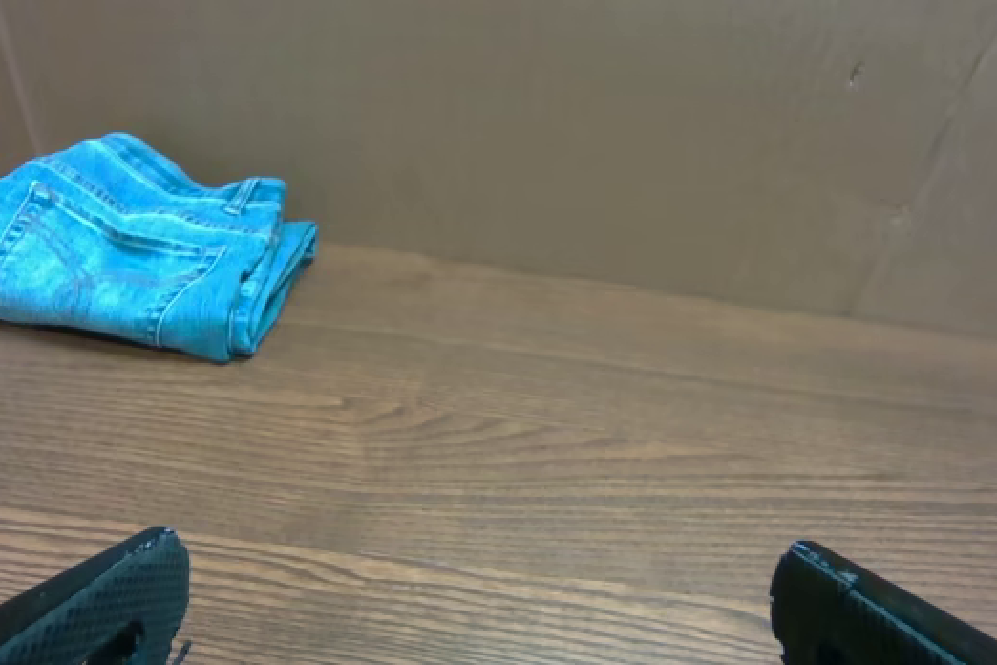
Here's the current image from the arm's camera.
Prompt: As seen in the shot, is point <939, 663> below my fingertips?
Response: yes

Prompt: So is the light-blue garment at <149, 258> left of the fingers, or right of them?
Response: left

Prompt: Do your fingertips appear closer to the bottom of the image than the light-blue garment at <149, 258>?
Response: yes

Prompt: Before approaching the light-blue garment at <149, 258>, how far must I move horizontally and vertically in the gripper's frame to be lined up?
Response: 0.242 m left; 0.068 m down

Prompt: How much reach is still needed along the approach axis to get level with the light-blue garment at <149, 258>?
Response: 0.354 m

